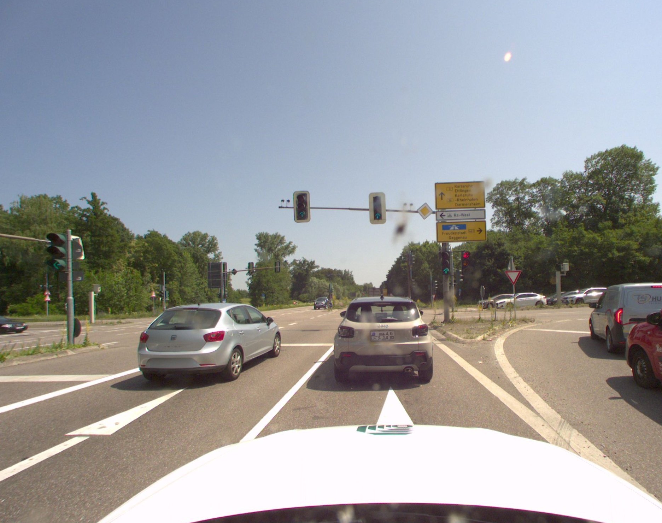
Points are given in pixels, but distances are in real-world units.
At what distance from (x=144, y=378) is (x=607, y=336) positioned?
10.6 meters

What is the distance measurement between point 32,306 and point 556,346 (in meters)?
69.0

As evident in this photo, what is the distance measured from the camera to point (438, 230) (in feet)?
53.2

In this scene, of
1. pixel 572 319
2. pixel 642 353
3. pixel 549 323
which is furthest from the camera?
pixel 572 319

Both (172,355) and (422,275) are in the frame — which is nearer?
(172,355)

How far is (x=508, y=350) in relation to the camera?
853 cm

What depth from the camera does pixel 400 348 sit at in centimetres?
541

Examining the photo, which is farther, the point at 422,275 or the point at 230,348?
the point at 422,275

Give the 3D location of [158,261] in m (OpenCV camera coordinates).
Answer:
(-37.90, 0.59, 84.46)

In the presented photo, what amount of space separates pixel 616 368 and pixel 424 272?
60426mm

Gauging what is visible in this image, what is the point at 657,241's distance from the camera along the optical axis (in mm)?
40094

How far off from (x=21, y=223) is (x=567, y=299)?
8821 cm

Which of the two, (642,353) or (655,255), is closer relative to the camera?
(642,353)

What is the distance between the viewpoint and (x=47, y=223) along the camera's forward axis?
69.3 metres

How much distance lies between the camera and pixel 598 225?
53.4m

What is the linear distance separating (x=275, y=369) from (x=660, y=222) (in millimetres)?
60125

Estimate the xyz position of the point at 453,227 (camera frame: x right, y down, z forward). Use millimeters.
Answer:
(6041, -1607, 16085)

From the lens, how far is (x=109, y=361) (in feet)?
30.4

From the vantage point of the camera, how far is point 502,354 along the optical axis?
7.91m

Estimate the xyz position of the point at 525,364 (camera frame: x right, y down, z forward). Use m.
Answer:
(4.24, 2.21, 6.74)

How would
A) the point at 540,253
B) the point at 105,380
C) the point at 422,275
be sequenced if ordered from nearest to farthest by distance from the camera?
1. the point at 105,380
2. the point at 540,253
3. the point at 422,275

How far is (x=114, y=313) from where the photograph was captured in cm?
5455

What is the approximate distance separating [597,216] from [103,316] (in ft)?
260
